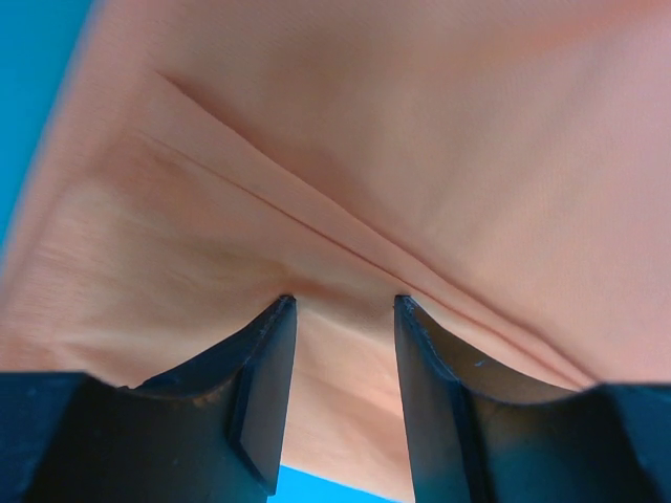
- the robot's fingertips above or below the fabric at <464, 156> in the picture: Below.
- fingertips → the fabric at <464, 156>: 2.6 in.
